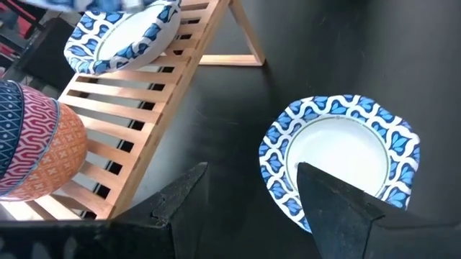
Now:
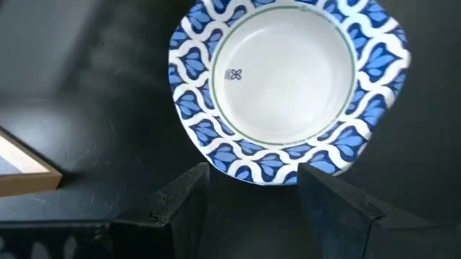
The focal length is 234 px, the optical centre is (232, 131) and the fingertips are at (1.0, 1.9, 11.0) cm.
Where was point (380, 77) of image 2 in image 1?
[403, 152]
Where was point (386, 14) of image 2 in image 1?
[392, 115]
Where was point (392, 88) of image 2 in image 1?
[414, 158]
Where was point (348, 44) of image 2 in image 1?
[375, 134]
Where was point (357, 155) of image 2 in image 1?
[406, 206]
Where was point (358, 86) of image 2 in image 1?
[391, 160]
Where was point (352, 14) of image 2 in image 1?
[371, 116]
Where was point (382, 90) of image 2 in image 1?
[407, 160]
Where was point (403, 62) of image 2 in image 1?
[414, 140]
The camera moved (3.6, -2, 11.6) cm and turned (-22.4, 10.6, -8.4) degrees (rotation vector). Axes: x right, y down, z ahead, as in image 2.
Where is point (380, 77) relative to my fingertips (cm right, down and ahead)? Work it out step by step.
Same point in image 1: (403, 152)
Lens distortion: small
Without the rotation = (403, 152) rotated by (22.4, -10.6, 8.4) degrees = (349, 81)
Shift in x = 349 - 380 = -31 px
Pixels from centre = 349 - 232 = 117 px
Depth = (focal length * move right - pixels from centre * move ahead) / shift = (234 * 3.6 - 117 * 11.6) / (-31) = (842.4 - 1357.2) / (-31) = -514.8 / (-31) = 16.6 cm
Right of the camera = (x - centre x) * depth / focal length = (380 - 232) * 16.6 / 234 = 10.5 cm
Down from the camera = (y - centre y) * depth / focal length = (77 - 131) * 16.6 / 234 = -3.8 cm
Offset = (right, down, depth) - fingertips = (10.5, -3.8, 16.6) - (1.0, 1.9, 11.0) = (9.5, -5.7, 5.6) cm
If I closed now, would that point be between the fingertips? no
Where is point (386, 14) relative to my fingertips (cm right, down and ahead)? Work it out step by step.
Same point in image 1: (392, 115)
Lens distortion: small
Without the rotation = (392, 115) rotated by (22.4, -10.6, 8.4) degrees = (352, 44)
Shift in x = 352 - 386 = -34 px
Pixels from centre = 352 - 232 = 120 px
Depth = (focal length * move right - pixels from centre * move ahead) / shift = (234 * 3.6 - 120 * 11.6) / (-34) = (842.4 - 1392) / (-34) = -549.6 / (-34) = 16.2 cm
Right of the camera ≈ 10.8 cm
Down from the camera ≈ -8.3 cm
Offset = (right, down, depth) - fingertips = (10.8, -8.3, 16.2) - (1.0, 1.9, 11.0) = (9.8, -10.2, 5.2) cm
If I closed now, would that point be between the fingertips? no
